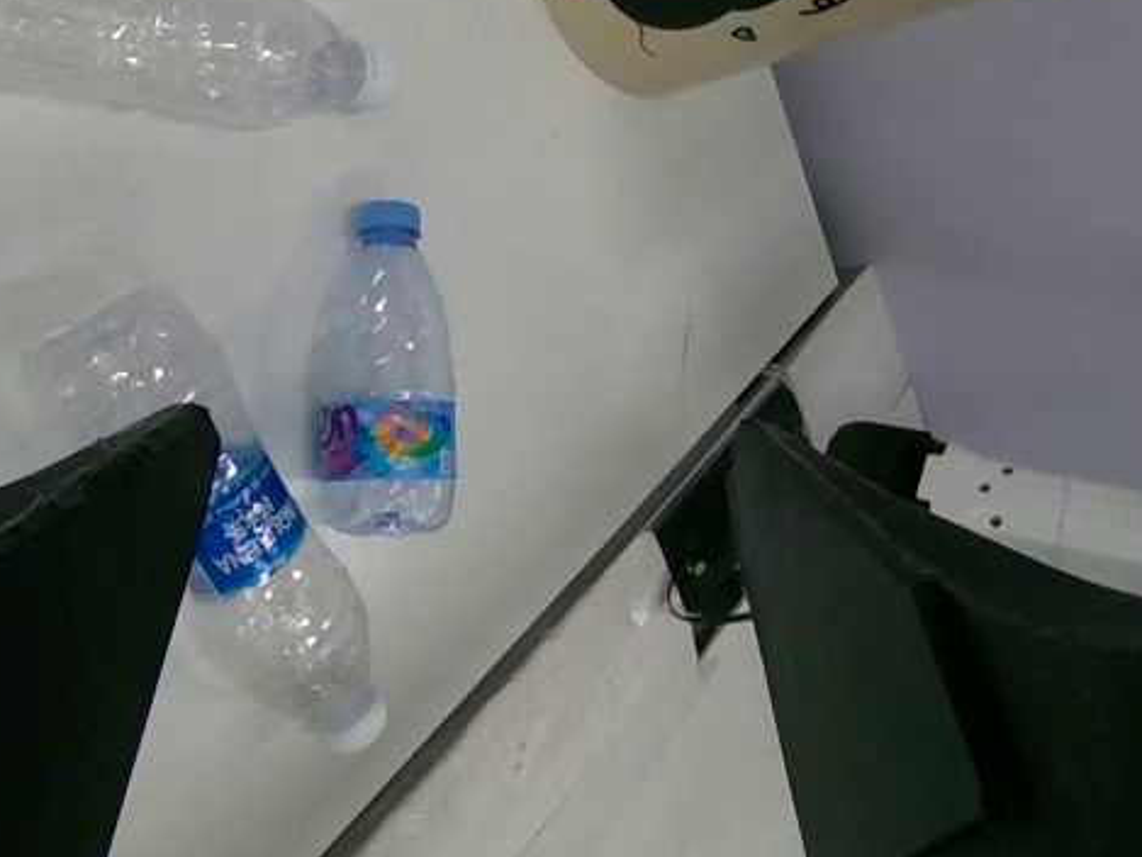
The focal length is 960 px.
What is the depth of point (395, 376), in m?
0.448
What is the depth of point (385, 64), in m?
0.465
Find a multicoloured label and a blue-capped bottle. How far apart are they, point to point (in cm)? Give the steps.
Multicoloured label: at (373, 437), depth ~ 43.4 cm
Blue-capped bottle: at (385, 349), depth ~ 45.2 cm
Offset in the image plane ~ 3.9 cm
Depth offset = 45.2 - 43.4 = 1.8 cm
Straight-line distance = sqrt(offset in the image plane**2 + depth offset**2) = sqrt(3.9**2 + 1.8**2) = 4.3 cm
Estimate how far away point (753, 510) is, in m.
0.136
